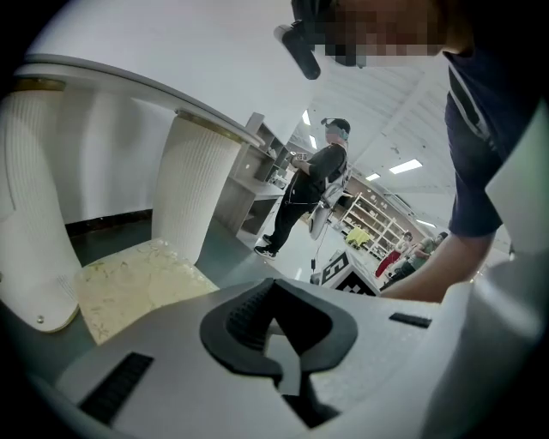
What is the depth value of the surface at (377, 231)? Round it. Answer in a sentence. From the look of it, the surface at (377, 231) is 4.3 m from the camera.
If I'm looking through this camera, how far away is the surface at (339, 241)? Round it. Answer in a sentence. Along the camera's viewing axis, the surface at (339, 241) is 3.9 m out.
What's the camera's distance to the surface at (219, 250)? Round it. Answer in a sentence. The surface at (219, 250) lies at roughly 0.9 m from the camera.
whats closer to the camera the surface at (216, 131) or the surface at (292, 256)
Answer in a sentence. Of the surface at (216, 131) and the surface at (292, 256), the camera is closer to the surface at (216, 131).
distance camera the surface at (276, 132)
Round it. Answer in a sentence. The distance from the camera to the surface at (276, 132) is 1.4 m.
how far is the surface at (377, 231) from the surface at (216, 131) in real life
Round it. Answer in a sentence. The 3D distance between the surface at (216, 131) and the surface at (377, 231) comes to 5.9 m.
